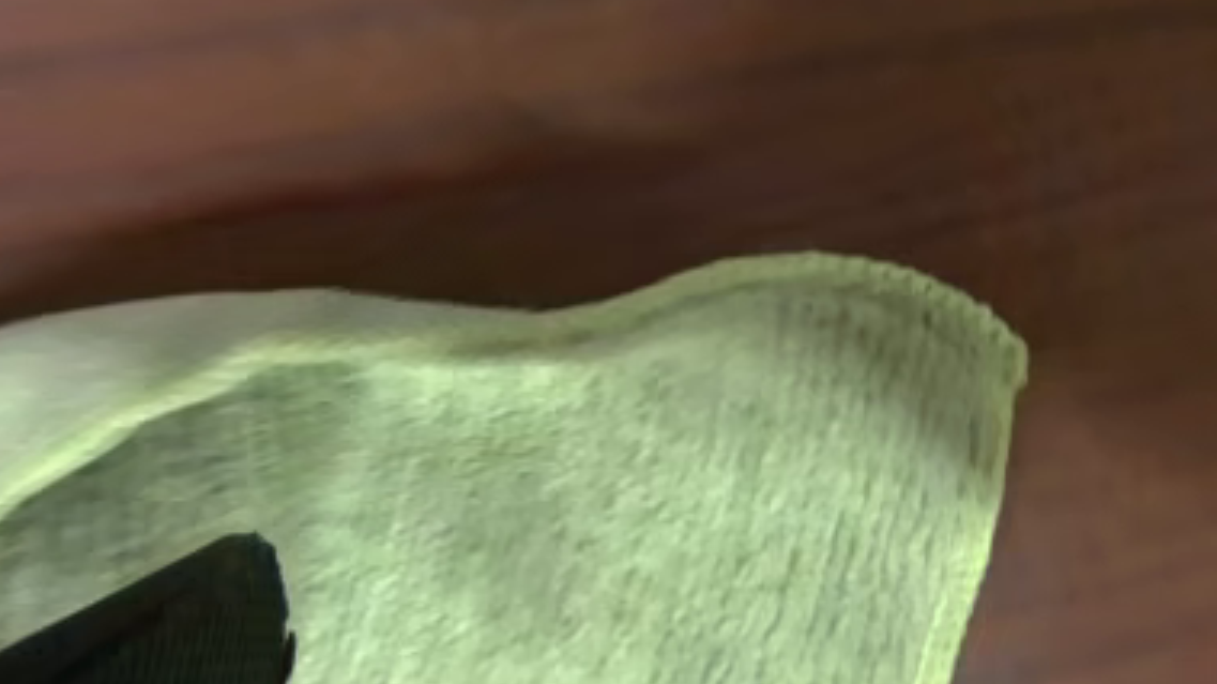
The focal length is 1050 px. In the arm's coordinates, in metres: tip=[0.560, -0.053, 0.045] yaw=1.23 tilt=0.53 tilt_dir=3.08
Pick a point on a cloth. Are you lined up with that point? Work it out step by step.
Cloth: at (621, 512)
Spot straight below the gripper: (808, 537)
Offset right in the image ≈ -0.027 m
Offset up in the image ≈ 0.003 m
Image right, in the arm's axes = (cos(yaw), sin(yaw)) = (cos(1.23), sin(1.23)) = (0.334, 0.942)
Image up, in the arm's axes = (-sin(yaw), cos(yaw)) = (-0.942, 0.334)
Move = offset right * image right + offset up * image up = -0.027 * (0.334, 0.942) + 0.003 * (-0.942, 0.334) = (-0.012, -0.024) m
Target = tip + move = (0.560, -0.053) + (-0.012, -0.024) = (0.548, -0.077) m
Length of the move = sqrt((-0.012)^2 + (-0.024)^2) = 0.027 m
Lined up (within 0.02 m)? 0.027 >= 0.02, so no
